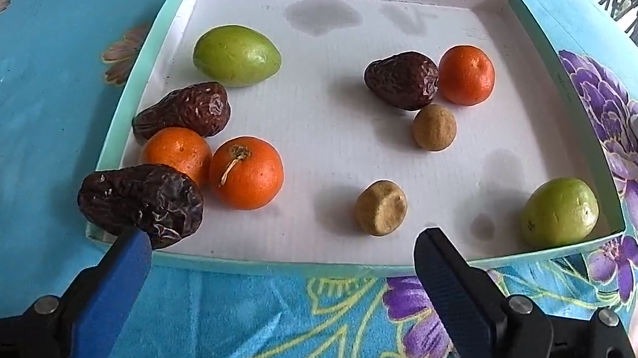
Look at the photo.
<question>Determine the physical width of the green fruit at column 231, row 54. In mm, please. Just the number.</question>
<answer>38</answer>
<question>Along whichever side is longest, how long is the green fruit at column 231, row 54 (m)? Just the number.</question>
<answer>0.053</answer>
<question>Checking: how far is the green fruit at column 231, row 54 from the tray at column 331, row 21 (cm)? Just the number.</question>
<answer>10.4</answer>
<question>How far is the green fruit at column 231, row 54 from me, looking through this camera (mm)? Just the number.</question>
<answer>202</answer>
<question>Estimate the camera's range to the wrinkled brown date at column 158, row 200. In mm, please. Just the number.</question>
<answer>134</answer>
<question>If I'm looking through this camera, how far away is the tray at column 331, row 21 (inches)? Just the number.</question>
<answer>10.5</answer>
